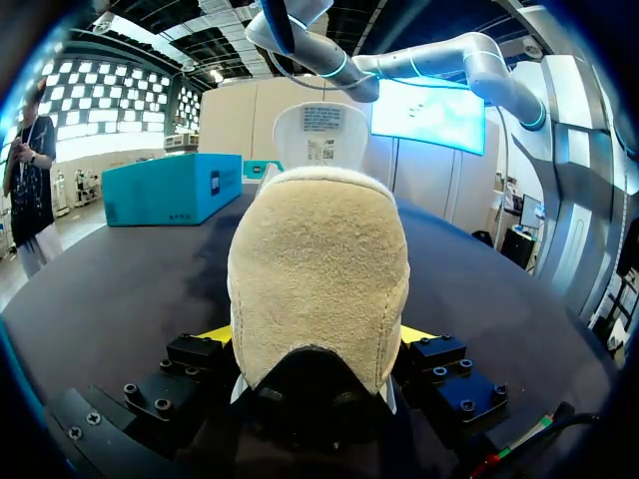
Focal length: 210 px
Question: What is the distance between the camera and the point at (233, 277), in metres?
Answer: Depth: 0.068 metres.

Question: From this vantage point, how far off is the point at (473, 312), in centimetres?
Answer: Somewhere near 17.5 centimetres.

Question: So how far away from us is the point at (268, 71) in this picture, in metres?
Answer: 3.982 metres.

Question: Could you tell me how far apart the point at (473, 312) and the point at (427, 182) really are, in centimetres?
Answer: That's roughly 233.8 centimetres.

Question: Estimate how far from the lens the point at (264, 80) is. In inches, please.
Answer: 70.9 inches.

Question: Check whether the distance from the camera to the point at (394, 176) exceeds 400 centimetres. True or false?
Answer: False

